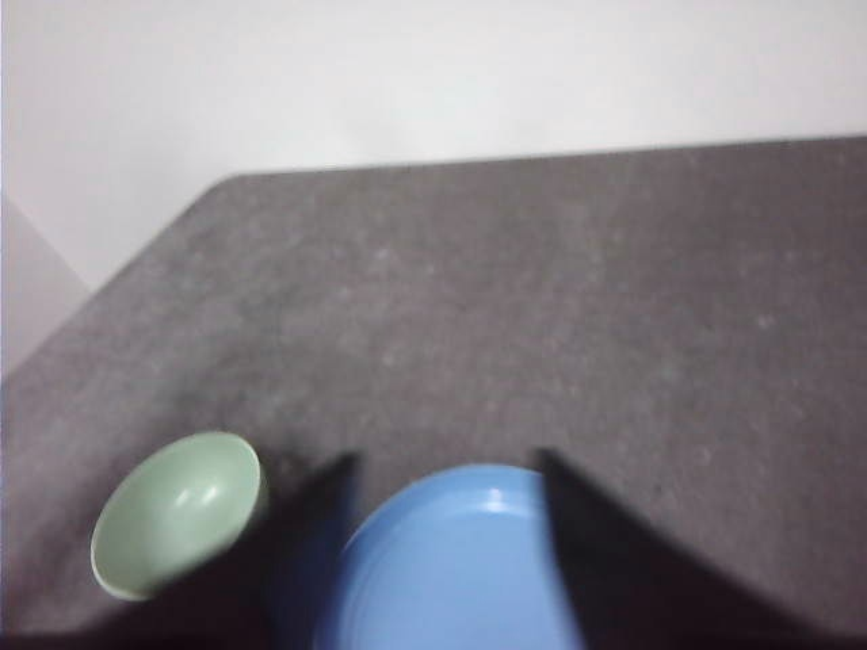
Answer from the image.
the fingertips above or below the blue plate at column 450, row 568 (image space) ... above
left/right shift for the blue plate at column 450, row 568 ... 4 millimetres to the right
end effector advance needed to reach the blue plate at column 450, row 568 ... 226 millimetres
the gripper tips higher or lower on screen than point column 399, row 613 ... higher
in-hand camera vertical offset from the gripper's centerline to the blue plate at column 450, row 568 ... 237 millimetres down
